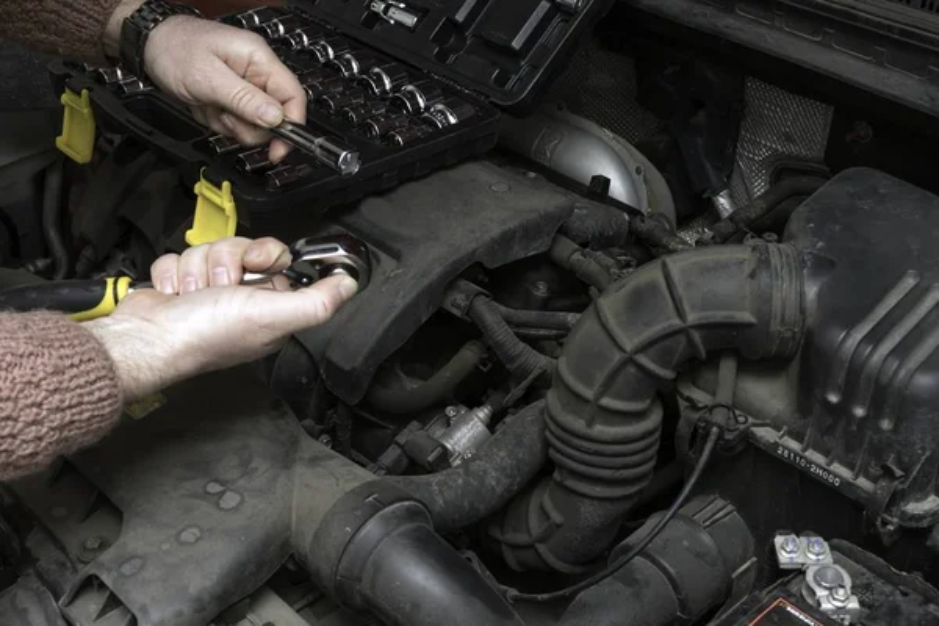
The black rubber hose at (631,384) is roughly 0.3 feet across.
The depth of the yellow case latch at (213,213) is 4.5 feet.
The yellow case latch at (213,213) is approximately 0.1 feet in width.
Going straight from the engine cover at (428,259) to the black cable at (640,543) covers 0.9 feet.
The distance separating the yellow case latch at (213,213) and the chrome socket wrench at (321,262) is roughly 0.6 feet.
